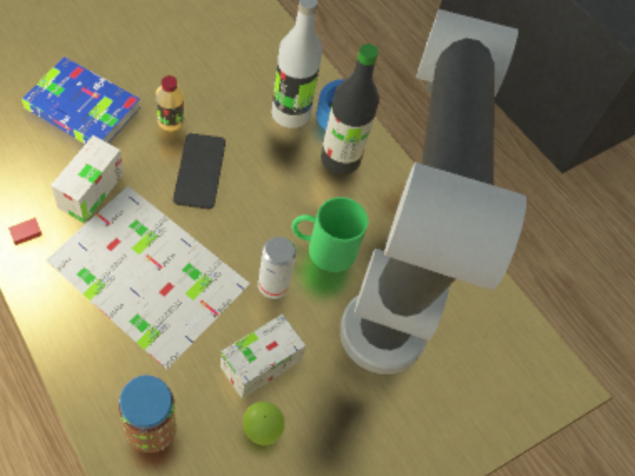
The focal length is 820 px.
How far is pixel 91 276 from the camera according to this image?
1392 millimetres

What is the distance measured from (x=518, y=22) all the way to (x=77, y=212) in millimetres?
1400

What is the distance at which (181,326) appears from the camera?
4.499ft

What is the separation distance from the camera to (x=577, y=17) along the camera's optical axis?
2113 millimetres

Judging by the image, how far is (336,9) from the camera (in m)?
2.661

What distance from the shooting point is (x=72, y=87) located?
1.547m

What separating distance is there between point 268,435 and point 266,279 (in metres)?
0.250

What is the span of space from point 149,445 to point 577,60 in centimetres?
151.6

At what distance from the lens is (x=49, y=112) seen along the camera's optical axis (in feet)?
4.960

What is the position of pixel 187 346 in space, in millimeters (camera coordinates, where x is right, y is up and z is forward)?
(-215, -181, 1356)

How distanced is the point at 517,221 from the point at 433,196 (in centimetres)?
8.3

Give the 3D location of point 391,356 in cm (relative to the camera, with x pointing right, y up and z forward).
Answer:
(11.3, -18.8, 135.9)

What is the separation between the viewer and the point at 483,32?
120.6cm

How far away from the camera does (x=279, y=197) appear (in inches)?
59.72

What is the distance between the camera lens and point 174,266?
4.668 ft

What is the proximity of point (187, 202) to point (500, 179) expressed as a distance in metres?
1.191

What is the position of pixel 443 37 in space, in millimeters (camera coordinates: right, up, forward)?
(176, 286, 1201)
